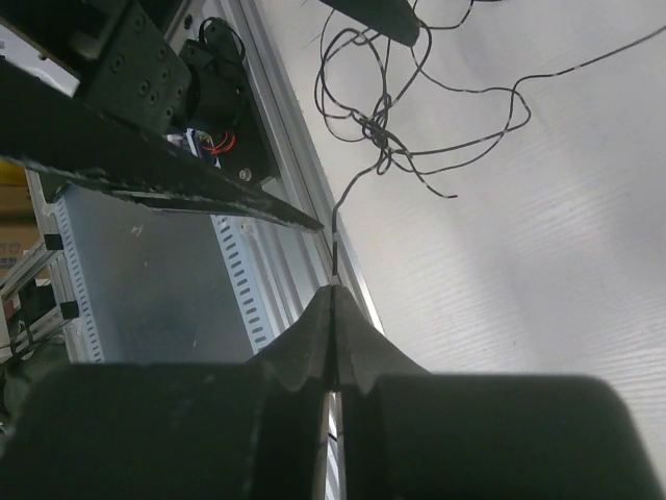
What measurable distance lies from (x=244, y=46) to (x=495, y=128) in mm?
282

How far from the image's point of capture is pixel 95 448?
30 millimetres

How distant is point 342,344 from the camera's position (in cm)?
9.3

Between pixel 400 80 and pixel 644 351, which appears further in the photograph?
pixel 400 80

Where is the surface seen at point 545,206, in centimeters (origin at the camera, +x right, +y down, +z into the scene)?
(15.1, -3.3, 28.9)

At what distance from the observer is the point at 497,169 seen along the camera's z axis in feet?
1.001

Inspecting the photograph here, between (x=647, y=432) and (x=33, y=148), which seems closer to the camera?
(x=33, y=148)

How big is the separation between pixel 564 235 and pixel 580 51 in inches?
4.93

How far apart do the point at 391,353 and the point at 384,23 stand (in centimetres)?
14.2

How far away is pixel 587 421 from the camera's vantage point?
0.100 feet

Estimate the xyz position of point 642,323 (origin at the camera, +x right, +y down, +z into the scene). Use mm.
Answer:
(202, 47, 262)

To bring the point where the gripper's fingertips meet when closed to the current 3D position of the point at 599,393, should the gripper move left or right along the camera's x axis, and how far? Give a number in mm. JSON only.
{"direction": "right", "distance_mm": 23}

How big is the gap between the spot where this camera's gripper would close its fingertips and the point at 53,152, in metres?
0.095

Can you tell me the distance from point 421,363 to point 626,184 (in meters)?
0.200

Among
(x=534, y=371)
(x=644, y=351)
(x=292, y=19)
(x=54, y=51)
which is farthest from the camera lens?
(x=292, y=19)

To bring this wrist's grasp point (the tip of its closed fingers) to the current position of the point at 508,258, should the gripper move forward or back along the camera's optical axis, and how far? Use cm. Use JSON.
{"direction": "forward", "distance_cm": 15.6}

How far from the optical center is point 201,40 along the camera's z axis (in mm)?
447

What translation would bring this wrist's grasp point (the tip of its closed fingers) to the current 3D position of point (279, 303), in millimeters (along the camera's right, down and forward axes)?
(-58, 37, 282)

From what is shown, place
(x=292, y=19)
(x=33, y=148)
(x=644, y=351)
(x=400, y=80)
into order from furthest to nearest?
(x=292, y=19), (x=400, y=80), (x=644, y=351), (x=33, y=148)

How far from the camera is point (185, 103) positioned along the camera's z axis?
380 millimetres

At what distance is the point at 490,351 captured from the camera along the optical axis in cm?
31.5

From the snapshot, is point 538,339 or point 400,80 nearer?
point 538,339

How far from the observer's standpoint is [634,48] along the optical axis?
257 mm

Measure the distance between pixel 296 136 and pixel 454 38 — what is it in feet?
0.556

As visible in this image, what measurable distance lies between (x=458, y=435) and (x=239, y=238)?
44.7cm

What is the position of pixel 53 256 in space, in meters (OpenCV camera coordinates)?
(-0.510, 0.008, 0.722)

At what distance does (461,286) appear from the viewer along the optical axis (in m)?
0.325
